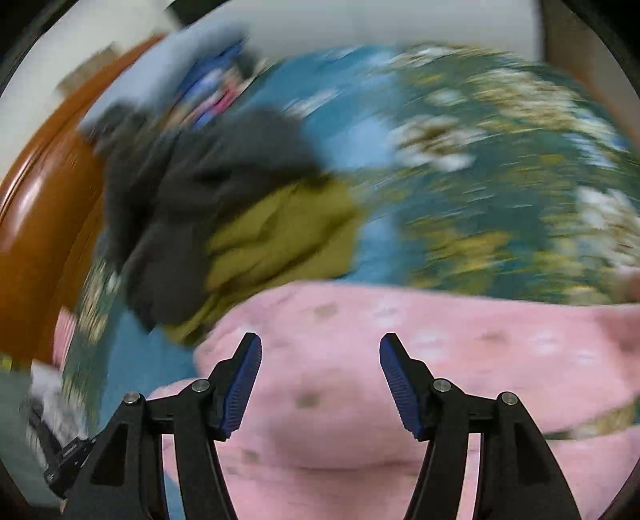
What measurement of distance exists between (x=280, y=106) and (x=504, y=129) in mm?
587

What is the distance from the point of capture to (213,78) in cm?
65.1

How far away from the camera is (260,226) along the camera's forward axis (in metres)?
0.266

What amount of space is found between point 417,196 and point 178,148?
306 millimetres

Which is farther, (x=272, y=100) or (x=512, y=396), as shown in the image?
(x=272, y=100)

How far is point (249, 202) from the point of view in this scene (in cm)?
26.3

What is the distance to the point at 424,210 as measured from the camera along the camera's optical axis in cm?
29.3

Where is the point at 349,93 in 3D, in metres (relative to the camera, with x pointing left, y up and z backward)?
(-0.084, 0.464, -0.494)

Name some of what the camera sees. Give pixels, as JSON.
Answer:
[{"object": "pink garment", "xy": [353, 373]}]

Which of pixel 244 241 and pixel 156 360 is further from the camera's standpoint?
pixel 156 360

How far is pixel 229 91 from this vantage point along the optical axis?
75.0cm

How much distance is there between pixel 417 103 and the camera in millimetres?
392

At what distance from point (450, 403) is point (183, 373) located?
15.07 inches

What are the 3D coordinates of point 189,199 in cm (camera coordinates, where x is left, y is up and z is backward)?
(13.2, 8.0, -22.3)

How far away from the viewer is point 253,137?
0.247m

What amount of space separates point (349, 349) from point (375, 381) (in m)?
0.041

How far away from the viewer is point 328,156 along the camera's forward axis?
404mm
